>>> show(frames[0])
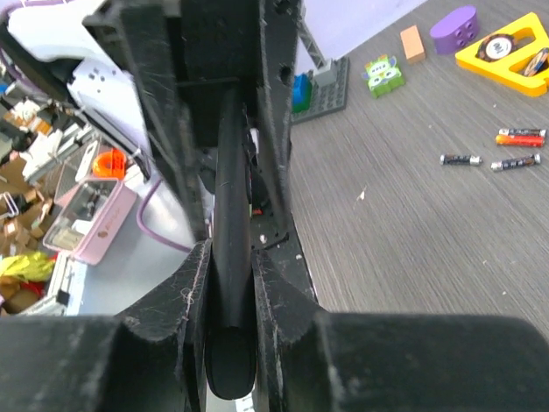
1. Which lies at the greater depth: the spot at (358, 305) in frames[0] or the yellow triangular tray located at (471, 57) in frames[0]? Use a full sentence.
Between the yellow triangular tray located at (471, 57) in frames[0] and the spot at (358, 305) in frames[0], the one that lies farther from the camera is the yellow triangular tray located at (471, 57) in frames[0].
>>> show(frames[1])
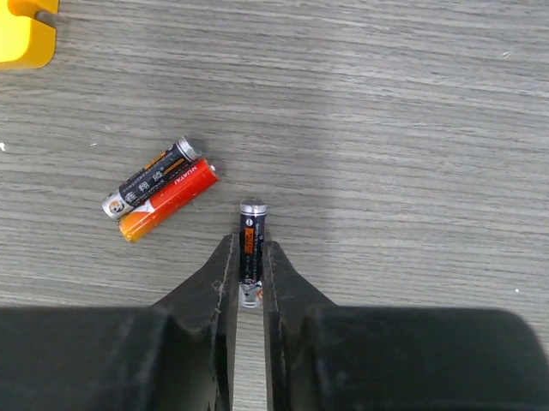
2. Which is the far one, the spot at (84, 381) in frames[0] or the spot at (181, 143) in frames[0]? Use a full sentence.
Of the spot at (84, 381) in frames[0] and the spot at (181, 143) in frames[0], the one with the larger depth is the spot at (181, 143) in frames[0].
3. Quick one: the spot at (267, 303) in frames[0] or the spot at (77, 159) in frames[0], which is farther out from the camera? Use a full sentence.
Comparing the spot at (267, 303) in frames[0] and the spot at (77, 159) in frames[0], the more distant object is the spot at (77, 159) in frames[0].
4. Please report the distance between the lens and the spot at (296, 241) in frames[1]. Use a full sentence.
The range from the camera to the spot at (296, 241) in frames[1] is 6 in.
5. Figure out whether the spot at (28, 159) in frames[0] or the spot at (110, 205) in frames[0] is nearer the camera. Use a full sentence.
In the depth comparison of the spot at (110, 205) in frames[0] and the spot at (28, 159) in frames[0], the closer one is the spot at (110, 205) in frames[0].
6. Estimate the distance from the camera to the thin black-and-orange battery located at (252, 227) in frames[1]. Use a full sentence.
Relative to the camera, the thin black-and-orange battery located at (252, 227) in frames[1] sits at a depth of 6 in.
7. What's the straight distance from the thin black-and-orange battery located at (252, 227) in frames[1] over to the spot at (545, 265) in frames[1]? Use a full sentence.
From the thin black-and-orange battery located at (252, 227) in frames[1] to the spot at (545, 265) in frames[1] it is 5 in.
